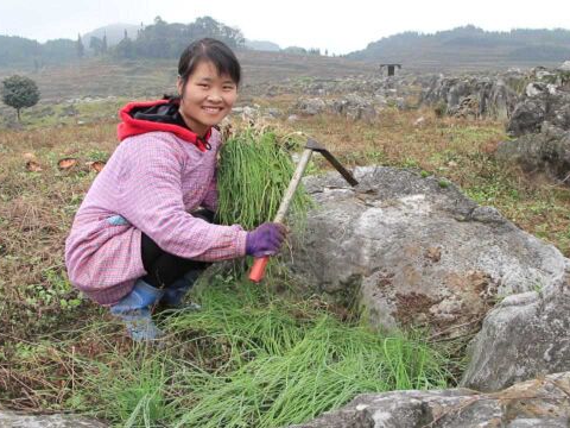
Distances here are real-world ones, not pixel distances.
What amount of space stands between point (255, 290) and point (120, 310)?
0.77 metres

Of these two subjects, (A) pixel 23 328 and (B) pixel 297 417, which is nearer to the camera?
(B) pixel 297 417

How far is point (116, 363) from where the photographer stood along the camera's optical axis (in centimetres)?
285

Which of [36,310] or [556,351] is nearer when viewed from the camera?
[556,351]

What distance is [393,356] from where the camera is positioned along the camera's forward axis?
2.69 m

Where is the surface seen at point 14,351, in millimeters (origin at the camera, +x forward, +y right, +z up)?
(2983, -1398, -711)

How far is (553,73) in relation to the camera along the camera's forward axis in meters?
21.0

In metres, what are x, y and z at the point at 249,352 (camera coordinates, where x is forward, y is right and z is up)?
(2.85, -0.18, -0.70)

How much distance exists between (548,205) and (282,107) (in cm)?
2185

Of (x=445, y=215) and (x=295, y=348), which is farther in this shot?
(x=445, y=215)

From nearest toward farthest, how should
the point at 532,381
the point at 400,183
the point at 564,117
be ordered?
the point at 532,381
the point at 400,183
the point at 564,117

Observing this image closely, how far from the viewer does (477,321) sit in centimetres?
308

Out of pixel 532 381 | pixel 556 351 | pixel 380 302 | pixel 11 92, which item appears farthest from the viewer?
pixel 11 92

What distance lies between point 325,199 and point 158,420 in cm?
208

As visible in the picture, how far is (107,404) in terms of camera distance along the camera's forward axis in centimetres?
245

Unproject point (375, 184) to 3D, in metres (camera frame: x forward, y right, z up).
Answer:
(4.12, 0.67, 0.21)

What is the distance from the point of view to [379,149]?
10492 mm

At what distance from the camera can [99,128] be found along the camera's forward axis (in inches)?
644

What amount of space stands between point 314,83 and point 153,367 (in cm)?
6296

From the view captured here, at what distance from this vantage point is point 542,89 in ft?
37.4

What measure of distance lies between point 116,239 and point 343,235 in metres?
1.40

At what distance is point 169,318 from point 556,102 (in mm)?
10282

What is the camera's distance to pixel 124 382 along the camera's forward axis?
2.55m
